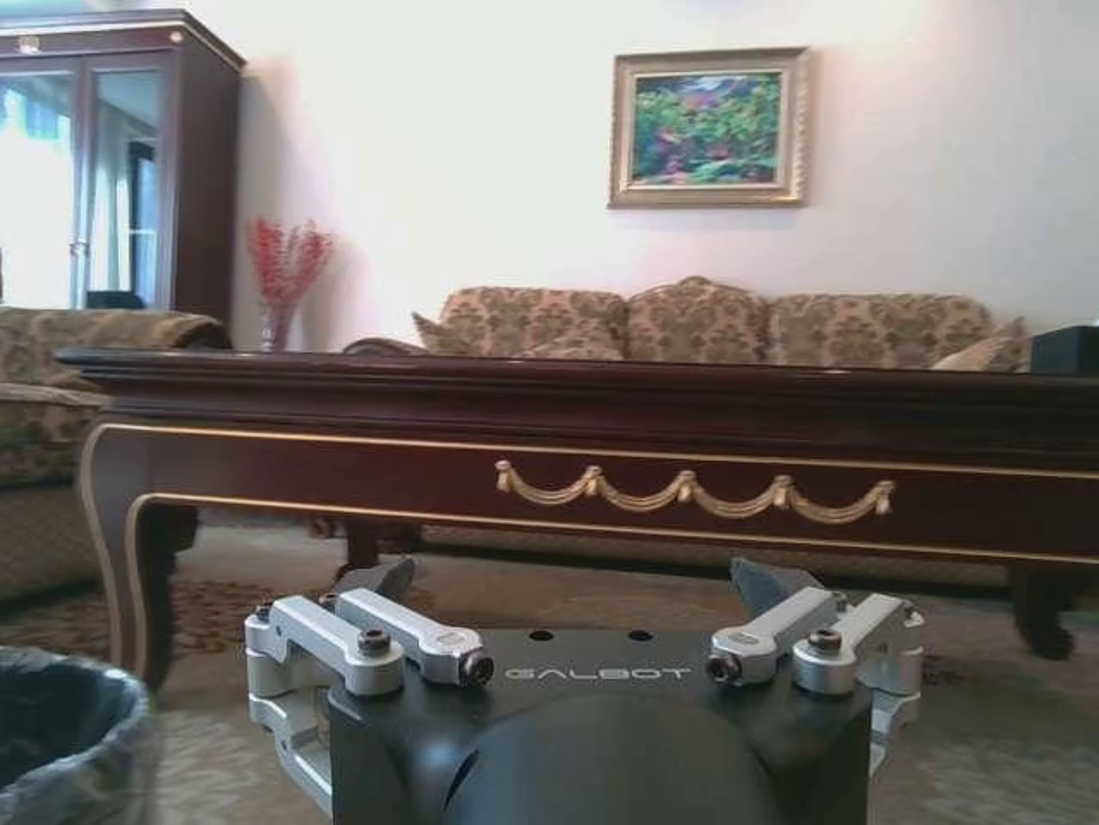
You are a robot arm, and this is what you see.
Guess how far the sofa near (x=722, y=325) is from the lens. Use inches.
99.4in
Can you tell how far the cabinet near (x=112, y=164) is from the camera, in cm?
293.9cm
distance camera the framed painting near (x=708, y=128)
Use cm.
281.8cm
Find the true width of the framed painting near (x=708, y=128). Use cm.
80.4cm
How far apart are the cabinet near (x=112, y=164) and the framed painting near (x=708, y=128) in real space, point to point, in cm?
259.3cm
